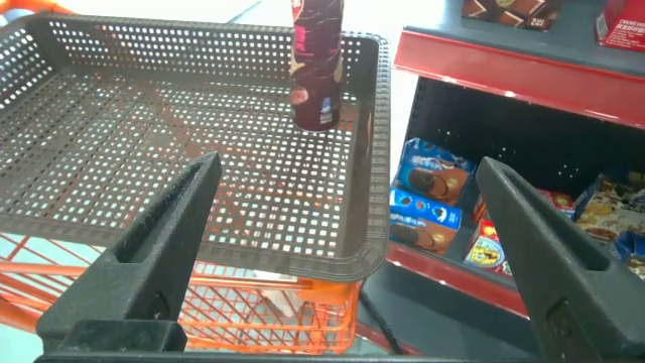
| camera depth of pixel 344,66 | 46.0 centimeters |
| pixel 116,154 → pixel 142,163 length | 4.2 centimeters |
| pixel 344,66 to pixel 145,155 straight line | 28.8 centimeters |
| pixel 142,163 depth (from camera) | 40.1 centimeters |
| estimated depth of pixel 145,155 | 41.0 centimeters |
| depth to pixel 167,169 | 39.5 centimeters |
